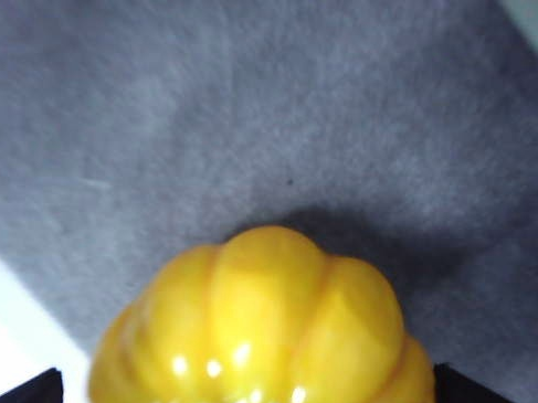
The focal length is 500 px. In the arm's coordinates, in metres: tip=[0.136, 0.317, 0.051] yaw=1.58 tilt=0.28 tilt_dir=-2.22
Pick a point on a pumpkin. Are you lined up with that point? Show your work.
Pumpkin: at (254, 366)
Spot straight below the gripper: (250, 383)
Offset right in the picture ≈ 0.006 m
Offset up in the picture ≈ 0.016 m
Picture right, in the arm's axes = (cos(yaw), sin(yaw)) = (cos(1.58), sin(1.58)) = (-0.009, 1.000)
Picture up, in the arm's axes = (-sin(yaw), cos(yaw)) = (-1.000, -0.009)
Move = offset right * picture right + offset up * picture up = 0.006 * (-0.009, 1.000) + 0.016 * (-1.000, -0.009) = (-0.016, 0.006) m
Goal = tip + move = (0.136, 0.317) + (-0.016, 0.006) = (0.120, 0.323) m
Length of the move = sqrt((-0.016)^2 + 0.006^2) = 0.017 m
Lined up (within 0.02 m)? 0.017 < 0.02, so yes
